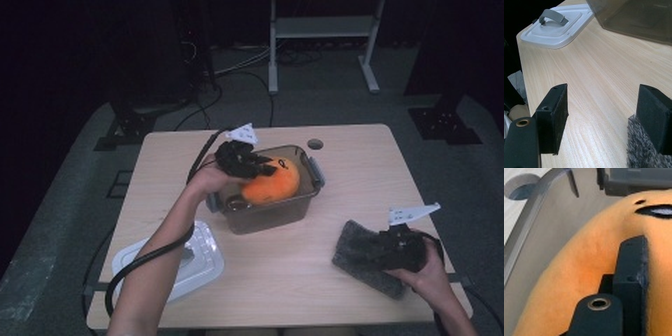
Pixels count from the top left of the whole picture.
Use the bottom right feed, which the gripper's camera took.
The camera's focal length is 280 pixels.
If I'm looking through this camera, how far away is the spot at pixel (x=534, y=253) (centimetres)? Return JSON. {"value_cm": 17.0}
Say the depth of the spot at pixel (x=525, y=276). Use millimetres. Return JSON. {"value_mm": 163}
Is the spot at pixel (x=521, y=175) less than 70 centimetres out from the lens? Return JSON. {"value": true}
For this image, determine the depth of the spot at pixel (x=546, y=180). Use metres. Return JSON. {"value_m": 0.184}
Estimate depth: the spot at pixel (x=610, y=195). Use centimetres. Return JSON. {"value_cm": 20.5}
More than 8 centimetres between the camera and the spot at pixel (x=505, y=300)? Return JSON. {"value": true}
